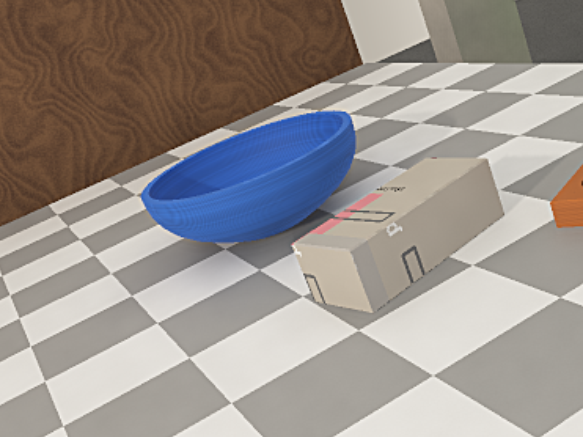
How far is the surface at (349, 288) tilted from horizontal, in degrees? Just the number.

90

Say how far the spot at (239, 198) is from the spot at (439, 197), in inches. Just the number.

4.6

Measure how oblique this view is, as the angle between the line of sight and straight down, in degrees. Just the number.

73

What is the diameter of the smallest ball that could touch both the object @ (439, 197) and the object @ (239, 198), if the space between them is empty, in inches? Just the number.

2.3

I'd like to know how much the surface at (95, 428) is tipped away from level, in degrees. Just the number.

0

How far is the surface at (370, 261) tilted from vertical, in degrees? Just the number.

0

